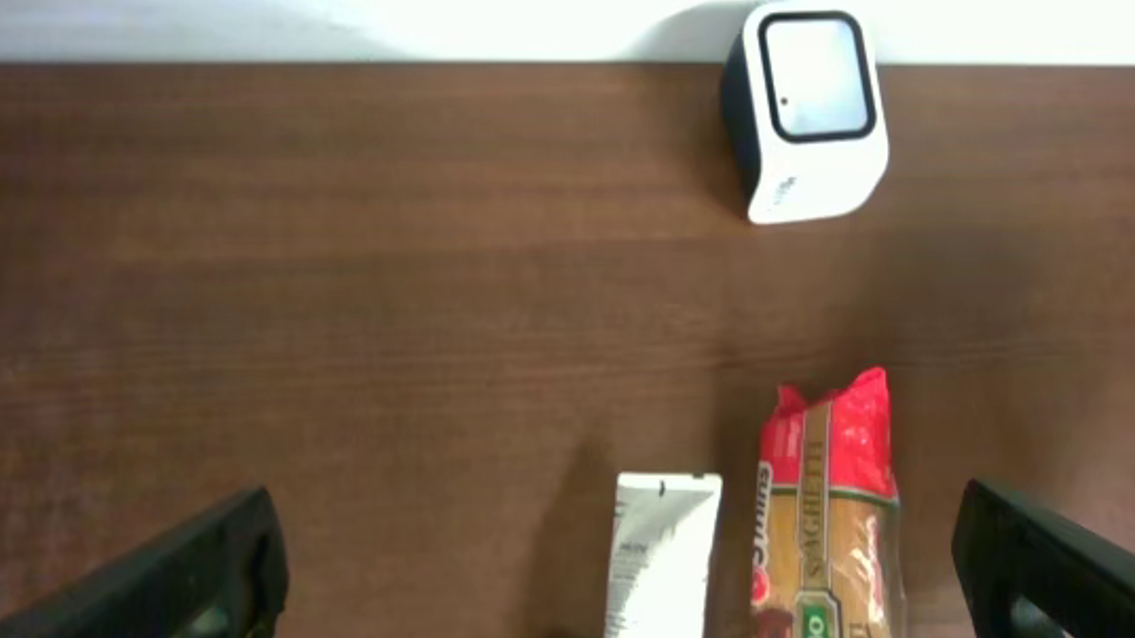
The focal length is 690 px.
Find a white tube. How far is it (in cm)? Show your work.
Location: (666, 501)
Edge pixels: (612, 562), (706, 571)
Size in the image = √((706 − 612)² + (571 − 562)²) = 94 px
True size ≈ 4.7 cm
Distance = focal length × true size ÷ size in the image = 690 × 4.7 ÷ 94 = 34.5 cm
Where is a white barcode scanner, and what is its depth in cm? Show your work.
Location: (802, 110)
Edge pixels: (782, 3), (822, 217)
Size in the image = √((822 − 782)² + (217 − 3)²) = 218 px
True size ≈ 14.6 cm
Distance = focal length × true size ÷ size in the image = 690 × 14.6 ÷ 218 = 46.2 cm
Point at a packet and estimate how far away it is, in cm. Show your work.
Location: (825, 535)
Edge pixels: (757, 513), (897, 513)
Size in the image = 897 − 757 = 140 px
True size ≈ 7.2 cm
Distance = focal length × true size ÷ size in the image = 690 × 7.2 ÷ 140 = 35.5 cm
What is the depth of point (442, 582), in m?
0.360
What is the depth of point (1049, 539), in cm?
7.4
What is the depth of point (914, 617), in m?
0.391
